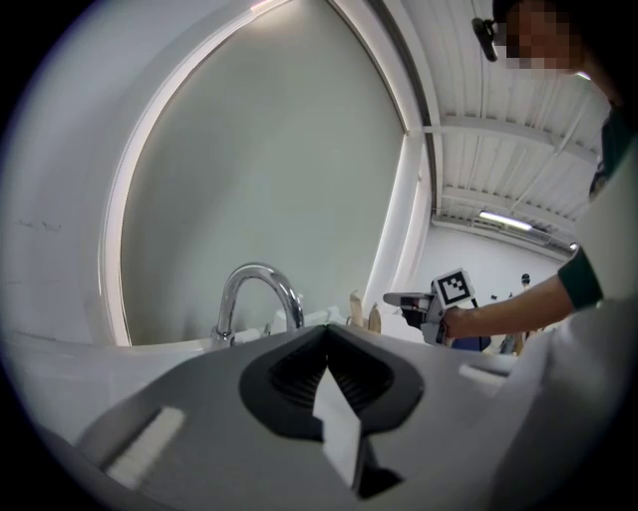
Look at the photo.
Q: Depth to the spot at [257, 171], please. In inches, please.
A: roughly 15.6 in
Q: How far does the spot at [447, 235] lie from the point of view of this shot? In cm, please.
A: roughly 358.8 cm
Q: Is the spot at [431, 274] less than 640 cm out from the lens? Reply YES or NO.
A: YES
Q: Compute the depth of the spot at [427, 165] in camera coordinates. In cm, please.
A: roughly 175.5 cm
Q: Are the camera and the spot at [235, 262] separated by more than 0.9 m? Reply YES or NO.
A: NO
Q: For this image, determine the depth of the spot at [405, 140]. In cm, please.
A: roughly 134.1 cm
